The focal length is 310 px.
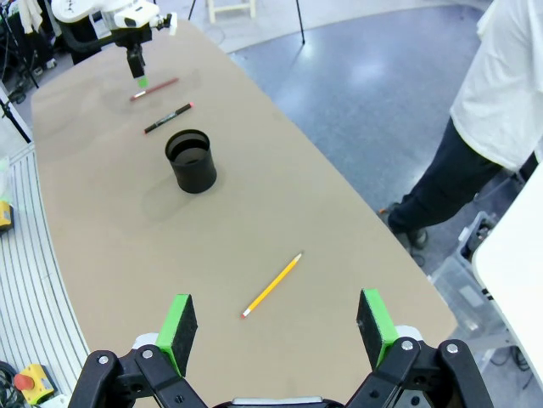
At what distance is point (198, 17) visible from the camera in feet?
8.50

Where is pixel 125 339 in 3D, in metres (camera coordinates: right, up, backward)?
(-0.254, -0.223, -0.466)

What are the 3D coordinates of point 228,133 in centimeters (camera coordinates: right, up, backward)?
(-9.5, 17.5, -66.8)

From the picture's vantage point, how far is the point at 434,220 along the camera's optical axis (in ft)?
3.86

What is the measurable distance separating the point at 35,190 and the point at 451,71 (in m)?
3.19

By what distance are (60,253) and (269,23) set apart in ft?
9.10

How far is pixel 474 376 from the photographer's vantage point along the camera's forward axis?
0.07 m

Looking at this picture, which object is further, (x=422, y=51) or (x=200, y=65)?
(x=422, y=51)

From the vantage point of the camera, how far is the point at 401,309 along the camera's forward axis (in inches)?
19.86

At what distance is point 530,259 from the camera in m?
0.55

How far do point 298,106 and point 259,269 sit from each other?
1.71 m

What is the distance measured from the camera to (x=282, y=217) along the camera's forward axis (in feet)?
1.90

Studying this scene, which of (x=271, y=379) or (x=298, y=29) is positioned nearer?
(x=271, y=379)

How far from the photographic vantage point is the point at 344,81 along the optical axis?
217.0cm

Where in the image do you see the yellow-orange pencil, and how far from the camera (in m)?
[271, 285], 0.516 m

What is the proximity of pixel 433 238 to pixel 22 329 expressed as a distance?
1.90m

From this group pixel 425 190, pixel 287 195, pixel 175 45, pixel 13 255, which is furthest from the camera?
pixel 425 190

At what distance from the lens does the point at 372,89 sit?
214.3 cm
